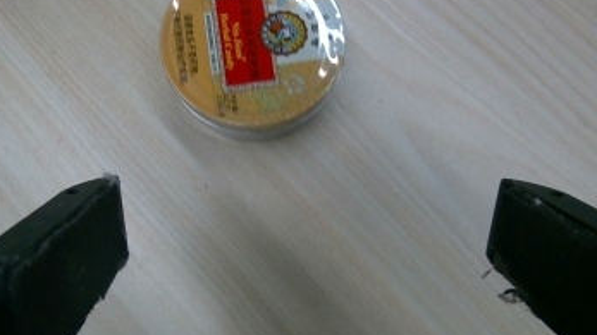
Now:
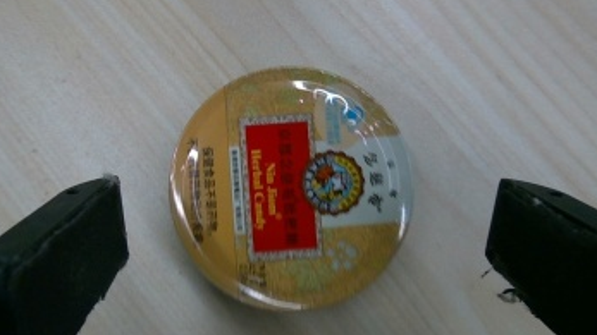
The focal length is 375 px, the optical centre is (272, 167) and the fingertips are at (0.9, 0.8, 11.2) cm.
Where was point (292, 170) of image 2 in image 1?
[252, 26]
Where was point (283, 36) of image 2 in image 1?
out of view
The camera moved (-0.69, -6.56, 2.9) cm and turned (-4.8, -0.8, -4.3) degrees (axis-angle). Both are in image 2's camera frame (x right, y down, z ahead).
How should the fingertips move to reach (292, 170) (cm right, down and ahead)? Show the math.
In image 1: (252, 26)
Lens distortion: small
With the camera's turn undone = (252, 26) rotated by (4.8, 0.8, 4.3) degrees = (269, -12)
Disparity in y = -12 - 170 = -182 px
Pixels from centre = -12 - 167 = -179 px
Depth = (focal length * move down - pixels from centre * move ahead) / disparity = (375 * (-6.56) - (-179) * 2.9) / (-182) = (-2460 - (-519.1)) / (-182) = -1940.9 / (-182) = 10.7 cm
Right of the camera = (x - centre x) * depth / focal length = (292 - 272) * 10.7 / 375 = 0.6 cm
Down from the camera = (y - centre y) * depth / focal length = (170 - 167) * 10.7 / 375 = 0.1 cm
From the fingertips = (right, down, depth) - fingertips = (0.6, 0.1, 10.7) - (0.9, 0.8, 11.2) = (-0.3, -0.7, -0.5) cm
If I closed now, would that point be between the fingertips? yes
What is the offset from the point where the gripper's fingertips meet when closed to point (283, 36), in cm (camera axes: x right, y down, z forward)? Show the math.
In image 1: out of view, so can't triangulate
Estimated depth ~ 13.0 cm
Right of the camera = (x - centre x) * depth / focal length = (283 - 272) * 13.0 / 375 = 0.4 cm
Down from the camera = (y - centre y) * depth / focal length = (36 - 167) * 13.0 / 375 = -4.5 cm
From the fingertips = (right, down, depth) - fingertips = (0.4, -4.5, 13.0) - (0.9, 0.8, 11.2) = (-0.5, -5.3, 1.8) cm
If I closed now, would that point be between the fingertips? no
